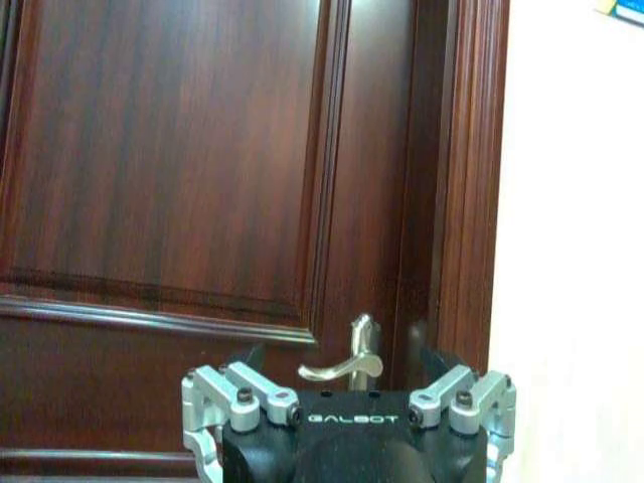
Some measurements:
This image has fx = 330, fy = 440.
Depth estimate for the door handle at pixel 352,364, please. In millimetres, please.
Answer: 445 millimetres, roughly.
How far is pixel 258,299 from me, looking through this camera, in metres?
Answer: Close to 0.467 metres.
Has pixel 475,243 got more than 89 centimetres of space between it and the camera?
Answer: No
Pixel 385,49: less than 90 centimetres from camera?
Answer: Yes
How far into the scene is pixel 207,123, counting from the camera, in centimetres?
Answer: Its depth is about 46.4 centimetres.
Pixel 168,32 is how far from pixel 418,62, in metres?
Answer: About 0.369 metres apart.
